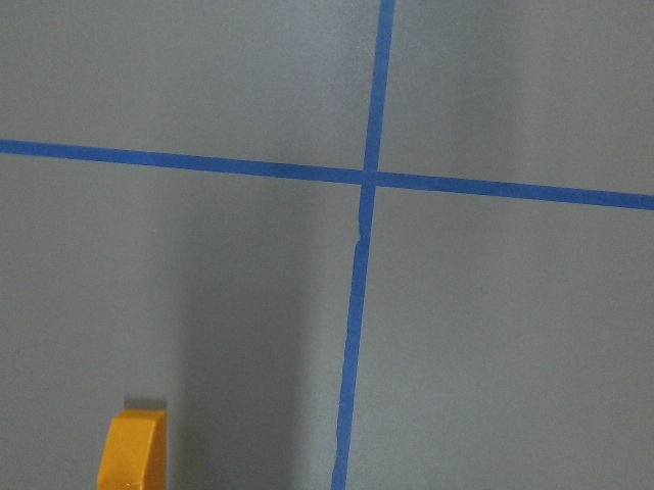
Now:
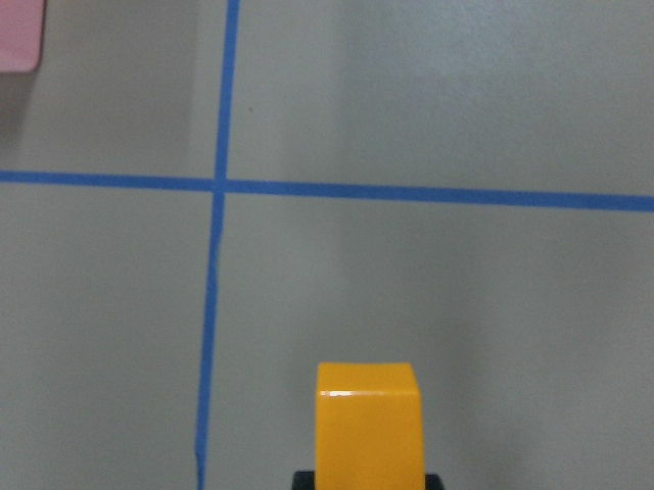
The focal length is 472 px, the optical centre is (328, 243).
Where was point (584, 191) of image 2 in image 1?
[160, 150]
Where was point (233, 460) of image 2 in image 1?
out of view
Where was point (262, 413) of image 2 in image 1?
out of view
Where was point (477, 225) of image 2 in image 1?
[71, 177]
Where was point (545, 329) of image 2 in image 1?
[124, 273]
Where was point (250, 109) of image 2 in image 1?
out of view
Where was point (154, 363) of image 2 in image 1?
out of view
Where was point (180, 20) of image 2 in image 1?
out of view
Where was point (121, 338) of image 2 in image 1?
out of view
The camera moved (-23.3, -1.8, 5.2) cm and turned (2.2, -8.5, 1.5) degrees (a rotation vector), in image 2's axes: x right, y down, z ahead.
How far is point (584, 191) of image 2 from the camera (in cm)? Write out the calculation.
Same point in image 1: (160, 150)
Lens distortion: small
Corrected for the turn = (160, 150) rotated by (-2.2, 8.5, -1.5) degrees = (234, 175)
Parallax in x = 234 - 584 = -350 px
Pixels from centre = 234 - 328 = -94 px
Depth = (focal length * move right - pixels from centre * move ahead) / parallax = (472 * (-23.3) - (-94) * 5.2) / (-350) = (-10997.6 - (-488.8)) / (-350) = -10508.8 / (-350) = 30.0 cm
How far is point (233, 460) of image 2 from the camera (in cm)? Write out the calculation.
Same point in image 1: out of view, so can't triangulate
Estimated depth ~ 34.5 cm
